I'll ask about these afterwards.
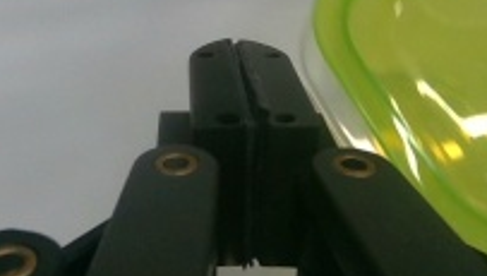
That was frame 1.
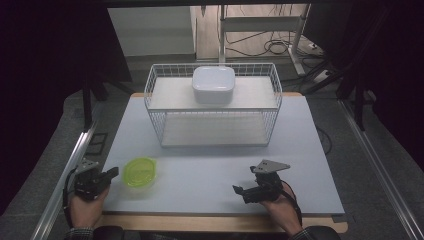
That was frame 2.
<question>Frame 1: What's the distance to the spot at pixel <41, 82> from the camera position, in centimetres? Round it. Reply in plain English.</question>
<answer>Roughly 16 centimetres.</answer>
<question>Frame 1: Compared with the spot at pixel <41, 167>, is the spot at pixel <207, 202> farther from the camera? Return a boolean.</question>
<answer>False</answer>
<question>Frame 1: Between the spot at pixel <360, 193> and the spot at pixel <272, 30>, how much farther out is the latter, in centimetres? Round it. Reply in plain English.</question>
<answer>The spot at pixel <272, 30> sits 11 centimetres further back.</answer>
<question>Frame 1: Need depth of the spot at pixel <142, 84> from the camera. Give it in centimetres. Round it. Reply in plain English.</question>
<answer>16 centimetres, roughly.</answer>
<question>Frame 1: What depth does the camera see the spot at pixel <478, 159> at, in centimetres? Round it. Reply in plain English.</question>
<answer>Depth: 17 centimetres.</answer>
